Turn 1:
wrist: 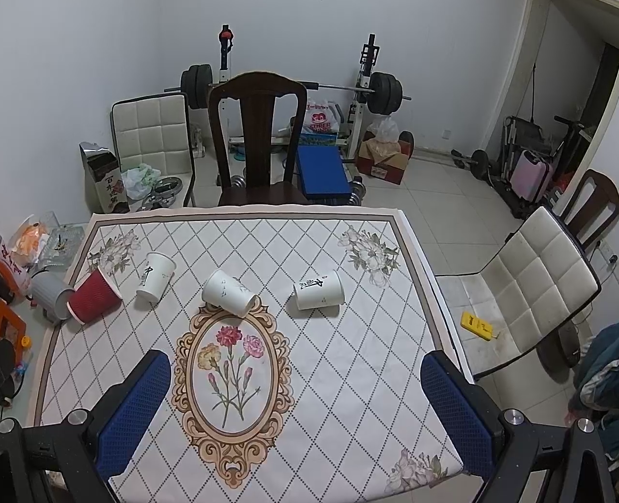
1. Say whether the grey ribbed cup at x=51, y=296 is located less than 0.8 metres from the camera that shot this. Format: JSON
{"result": true}
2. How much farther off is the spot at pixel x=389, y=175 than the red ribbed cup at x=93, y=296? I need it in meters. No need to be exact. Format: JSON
{"result_m": 1.76}
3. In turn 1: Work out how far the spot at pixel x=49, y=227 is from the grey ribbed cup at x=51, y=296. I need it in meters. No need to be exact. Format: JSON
{"result_m": 0.32}
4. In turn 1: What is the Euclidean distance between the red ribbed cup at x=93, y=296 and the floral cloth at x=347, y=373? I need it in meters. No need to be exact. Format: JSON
{"result_m": 0.51}
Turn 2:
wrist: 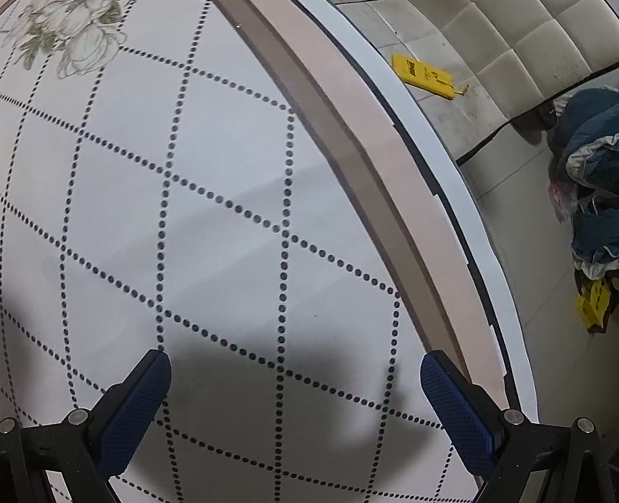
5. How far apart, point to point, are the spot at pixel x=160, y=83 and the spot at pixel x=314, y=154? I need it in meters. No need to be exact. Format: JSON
{"result_m": 0.09}
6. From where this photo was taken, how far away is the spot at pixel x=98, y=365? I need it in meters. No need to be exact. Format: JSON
{"result_m": 0.11}
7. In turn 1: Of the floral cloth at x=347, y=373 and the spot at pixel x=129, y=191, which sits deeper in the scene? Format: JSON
{"result": "spot at pixel x=129, y=191"}
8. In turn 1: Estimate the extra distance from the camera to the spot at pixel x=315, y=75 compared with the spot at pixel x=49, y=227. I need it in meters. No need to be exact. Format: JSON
{"result_m": 1.42}
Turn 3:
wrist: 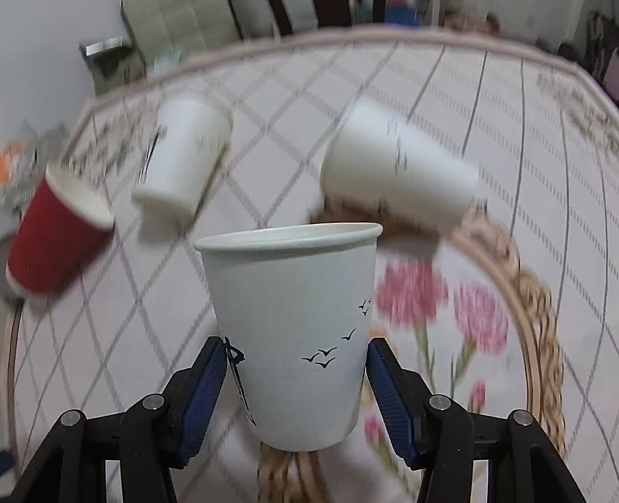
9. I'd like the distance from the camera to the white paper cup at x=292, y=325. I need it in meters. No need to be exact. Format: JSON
{"result_m": 0.08}
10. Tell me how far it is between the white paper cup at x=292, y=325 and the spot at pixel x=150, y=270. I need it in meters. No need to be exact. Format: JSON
{"result_m": 0.17}
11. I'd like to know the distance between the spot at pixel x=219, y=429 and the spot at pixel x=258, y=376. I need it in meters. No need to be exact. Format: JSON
{"result_m": 0.10}
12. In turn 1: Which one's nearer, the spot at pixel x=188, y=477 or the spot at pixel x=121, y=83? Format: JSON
{"result": "spot at pixel x=188, y=477"}
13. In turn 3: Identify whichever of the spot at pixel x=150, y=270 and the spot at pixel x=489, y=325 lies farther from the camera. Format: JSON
{"result": "spot at pixel x=150, y=270"}
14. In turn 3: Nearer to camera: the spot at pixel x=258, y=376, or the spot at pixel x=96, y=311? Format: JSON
{"result": "spot at pixel x=258, y=376"}
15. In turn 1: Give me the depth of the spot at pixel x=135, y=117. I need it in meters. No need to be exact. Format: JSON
{"result_m": 1.14}
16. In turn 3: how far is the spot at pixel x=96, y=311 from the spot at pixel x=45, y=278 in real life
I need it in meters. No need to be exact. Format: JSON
{"result_m": 0.07}
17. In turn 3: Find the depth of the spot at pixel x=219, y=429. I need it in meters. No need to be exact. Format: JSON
{"result_m": 0.16}
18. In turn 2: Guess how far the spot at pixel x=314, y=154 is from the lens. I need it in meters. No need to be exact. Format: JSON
{"result_m": 0.13}
